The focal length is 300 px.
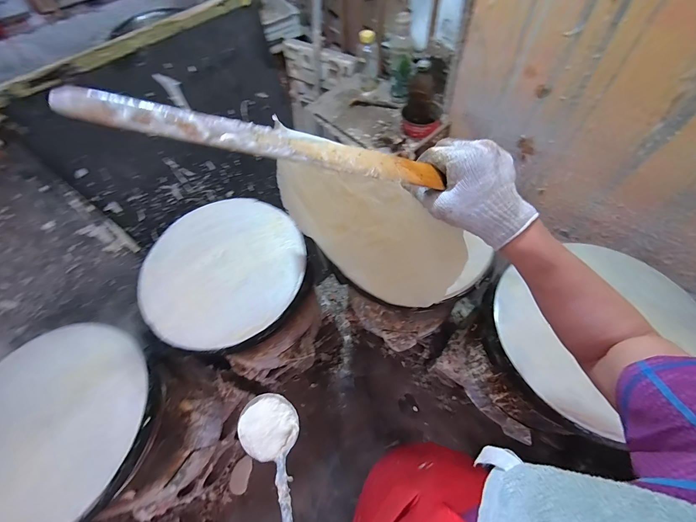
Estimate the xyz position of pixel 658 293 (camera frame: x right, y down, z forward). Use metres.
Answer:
(0.655, 0.068, 0.630)

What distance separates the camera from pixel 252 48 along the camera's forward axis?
77.9 cm

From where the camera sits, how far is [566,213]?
85.8 centimetres

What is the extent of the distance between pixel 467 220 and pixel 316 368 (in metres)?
1.320

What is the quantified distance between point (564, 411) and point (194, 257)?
0.830 metres

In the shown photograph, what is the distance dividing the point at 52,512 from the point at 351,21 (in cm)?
162.3

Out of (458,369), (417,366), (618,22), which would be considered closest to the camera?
(618,22)

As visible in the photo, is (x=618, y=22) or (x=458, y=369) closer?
(x=618, y=22)

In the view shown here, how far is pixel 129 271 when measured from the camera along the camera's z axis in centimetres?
85.3

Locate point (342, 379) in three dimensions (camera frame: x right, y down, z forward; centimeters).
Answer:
(-2.5, 57.7, 144.8)

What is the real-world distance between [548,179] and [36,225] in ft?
4.190

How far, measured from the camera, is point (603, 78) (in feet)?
2.048

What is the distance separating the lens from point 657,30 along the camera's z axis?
52.2 centimetres

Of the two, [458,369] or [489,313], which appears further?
[458,369]

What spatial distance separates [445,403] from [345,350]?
52.9cm

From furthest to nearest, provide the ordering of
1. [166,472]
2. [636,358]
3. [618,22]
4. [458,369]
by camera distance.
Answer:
[458,369]
[166,472]
[618,22]
[636,358]

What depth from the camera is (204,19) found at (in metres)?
0.674

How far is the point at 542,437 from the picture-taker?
897mm

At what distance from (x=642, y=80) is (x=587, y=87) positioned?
3.79 inches

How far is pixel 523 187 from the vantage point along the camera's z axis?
0.937m

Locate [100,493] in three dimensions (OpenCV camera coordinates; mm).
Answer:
(-436, 409, 524)

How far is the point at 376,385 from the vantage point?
1.453 metres
